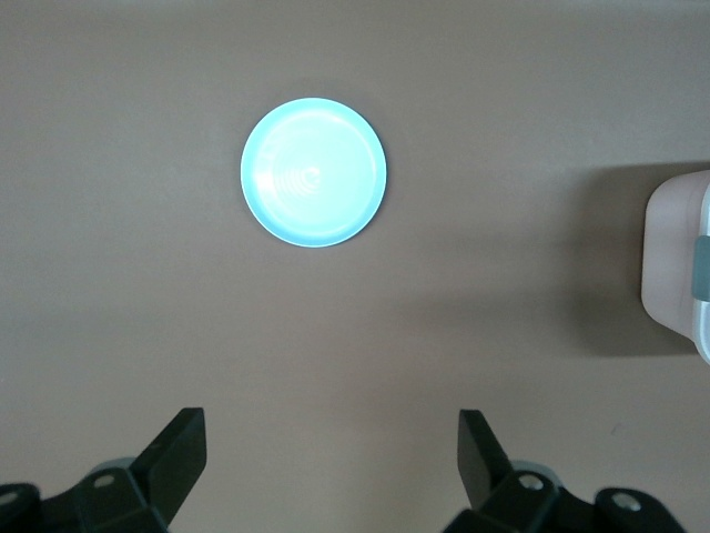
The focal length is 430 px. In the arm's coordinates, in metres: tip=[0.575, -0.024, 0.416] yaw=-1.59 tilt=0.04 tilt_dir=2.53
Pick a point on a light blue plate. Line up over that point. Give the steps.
Light blue plate: pixel (314, 169)
Going straight down, the gripper lands at: (357, 280)
Gap right in the picture ≈ -0.053 m
Gap up in the picture ≈ 0.148 m
Picture right, in the arm's axes = (cos(yaw), sin(yaw)) = (cos(-1.59), sin(-1.59)) = (-0.019, -1.000)
Picture up, in the arm's axes = (-sin(yaw), cos(yaw)) = (1.000, -0.019)
Move = gap right * picture right + gap up * picture up = -0.053 * (-0.019, -1.000) + 0.148 * (1.000, -0.019) = (0.149, 0.050) m
Target = tip + move = (0.575, -0.024) + (0.149, 0.050) = (0.724, 0.026) m
Length of the move = sqrt(0.149^2 + 0.050^2) = 0.157 m
Lined up to begin with (within 0.02 m)? 0.157 >= 0.02, so no
